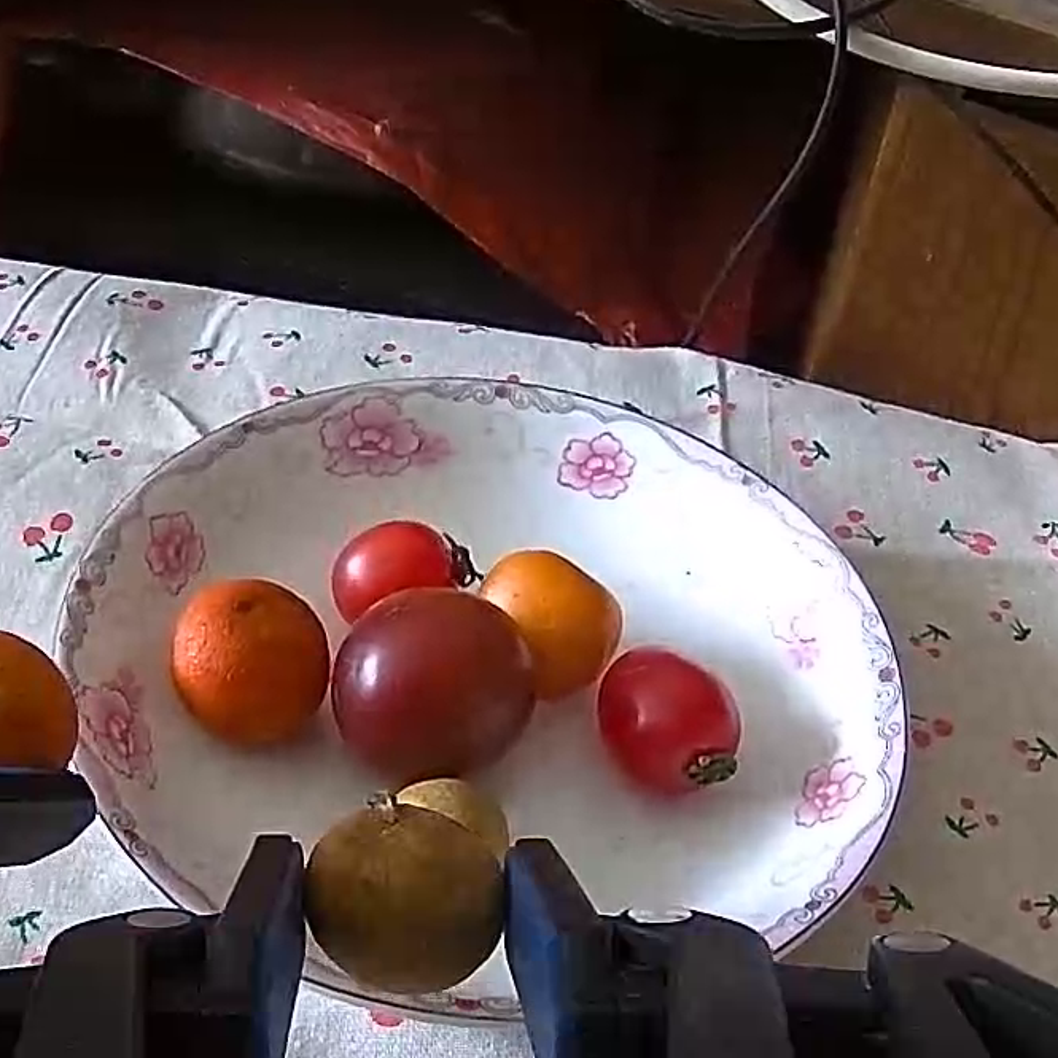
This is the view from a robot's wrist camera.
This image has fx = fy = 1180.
Width across the red tomato near 664,711, please. Give it in cm.
3.0

Of the red tomato near 664,711 and the white floral plate, which is a longer way from the camera?
white floral plate

I'm wondering how far the red tomato near 664,711 is from the white floral plate near 718,568. Give it in cm.
6.3

